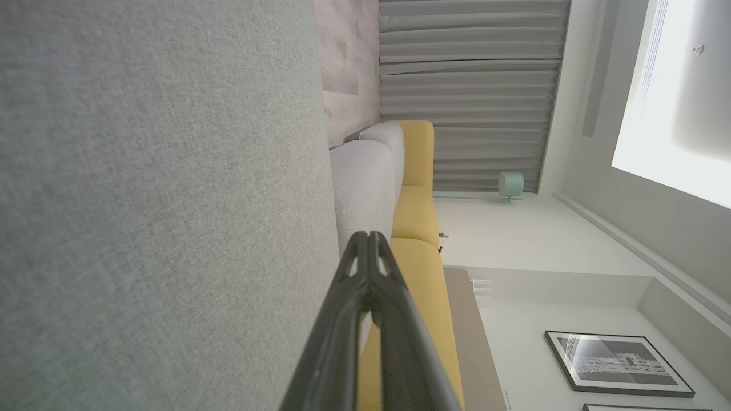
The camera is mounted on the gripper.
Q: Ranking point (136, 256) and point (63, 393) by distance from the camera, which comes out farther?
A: point (136, 256)
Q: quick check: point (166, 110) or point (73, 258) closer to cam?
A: point (73, 258)
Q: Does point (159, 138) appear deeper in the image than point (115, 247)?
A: yes
